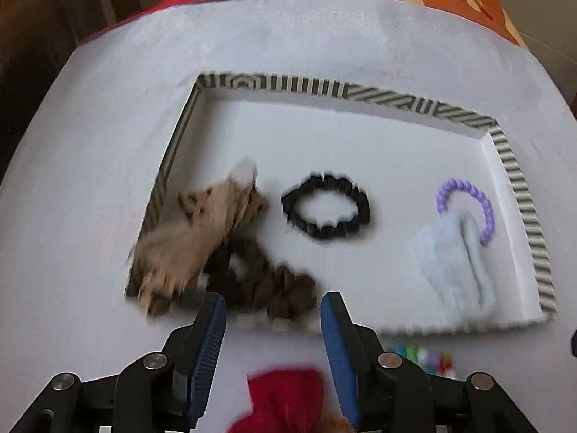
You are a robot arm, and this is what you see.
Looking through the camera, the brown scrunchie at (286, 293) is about 20cm away.
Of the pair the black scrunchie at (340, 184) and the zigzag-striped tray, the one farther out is the zigzag-striped tray.
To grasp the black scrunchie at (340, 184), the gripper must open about 7cm.
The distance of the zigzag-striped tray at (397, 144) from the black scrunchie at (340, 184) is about 9cm.
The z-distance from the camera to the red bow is 15cm.
